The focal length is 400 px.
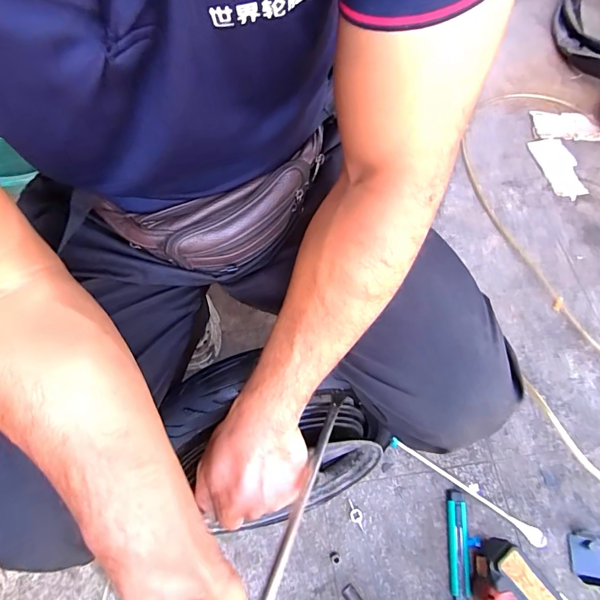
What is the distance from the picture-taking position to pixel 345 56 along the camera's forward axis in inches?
8.93

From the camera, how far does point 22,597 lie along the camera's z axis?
590 mm

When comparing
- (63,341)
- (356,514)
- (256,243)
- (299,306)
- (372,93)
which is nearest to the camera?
(372,93)

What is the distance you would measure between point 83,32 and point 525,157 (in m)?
1.087

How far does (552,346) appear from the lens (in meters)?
0.779

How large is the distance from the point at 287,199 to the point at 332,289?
130mm

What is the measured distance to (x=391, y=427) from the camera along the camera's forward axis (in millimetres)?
415

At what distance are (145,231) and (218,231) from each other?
73 millimetres

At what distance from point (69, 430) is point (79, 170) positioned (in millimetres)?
174

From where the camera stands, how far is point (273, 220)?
0.402 metres

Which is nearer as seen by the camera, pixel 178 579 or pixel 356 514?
pixel 178 579

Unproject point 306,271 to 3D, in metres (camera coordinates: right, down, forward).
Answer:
(0.005, -0.023, 0.330)

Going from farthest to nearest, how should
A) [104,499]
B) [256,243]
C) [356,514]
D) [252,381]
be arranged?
[356,514] > [256,243] > [252,381] > [104,499]

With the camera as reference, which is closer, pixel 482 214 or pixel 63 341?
pixel 63 341

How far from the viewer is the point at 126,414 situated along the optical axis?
27.5 cm

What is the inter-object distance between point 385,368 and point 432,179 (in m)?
0.183

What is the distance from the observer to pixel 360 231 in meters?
0.286

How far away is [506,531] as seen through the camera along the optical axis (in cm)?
64.5

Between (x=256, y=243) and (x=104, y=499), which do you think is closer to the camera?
(x=104, y=499)

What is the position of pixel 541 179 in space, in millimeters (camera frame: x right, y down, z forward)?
(583, -291, 970)

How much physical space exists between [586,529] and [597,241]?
59.4cm

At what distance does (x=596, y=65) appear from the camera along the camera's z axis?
1.121 metres

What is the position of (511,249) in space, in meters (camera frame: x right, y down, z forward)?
(0.459, -0.109, 0.873)
